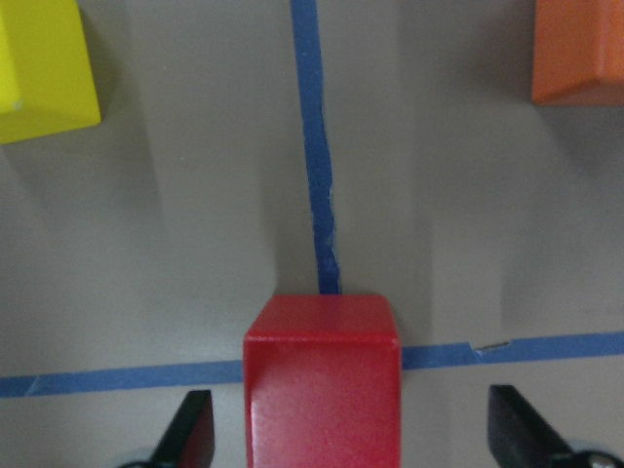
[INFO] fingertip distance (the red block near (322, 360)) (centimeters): 3
